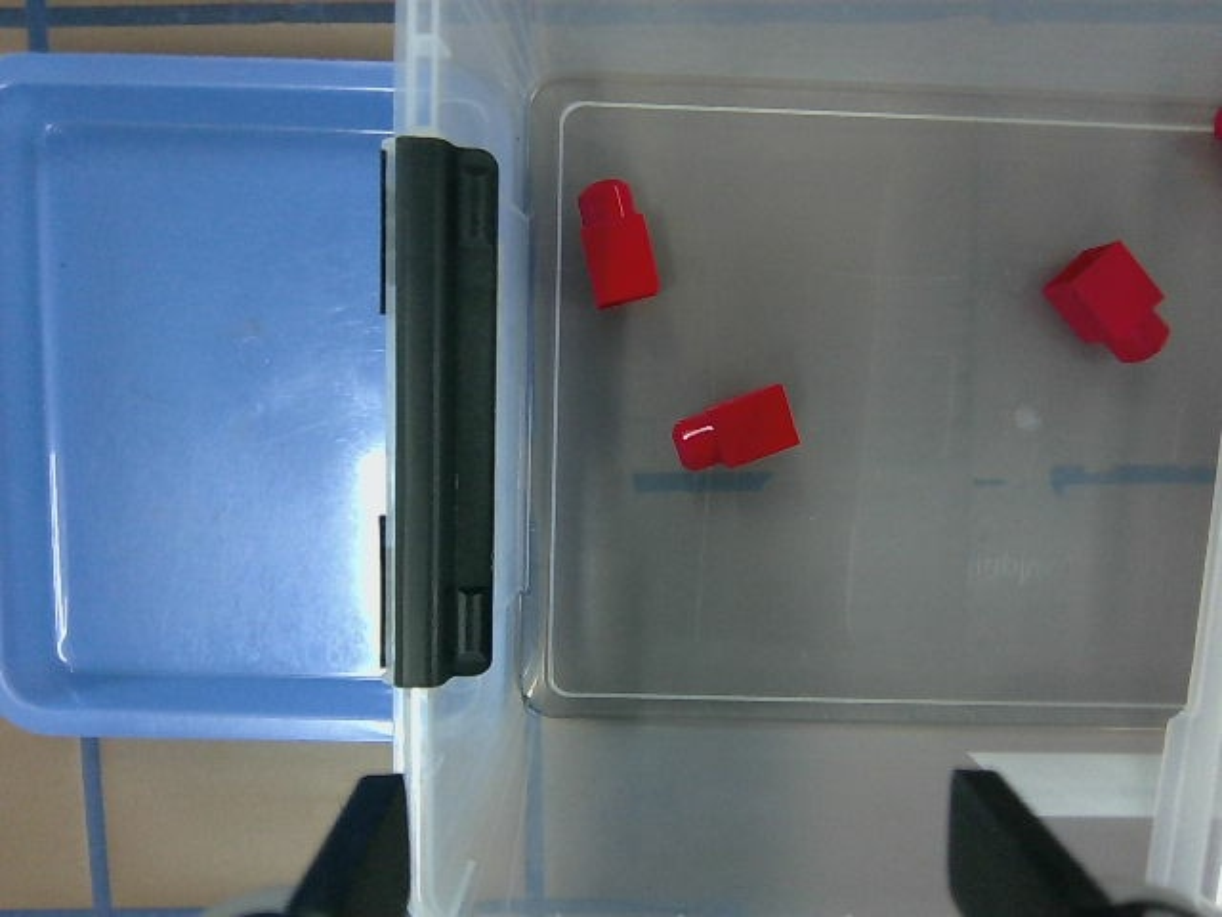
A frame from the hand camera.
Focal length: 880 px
> What is the depth value of the red block @ (1104, 295)?
431 millimeters.
> What would the red block @ (1104, 295) measure tip to tip?
62 millimeters.
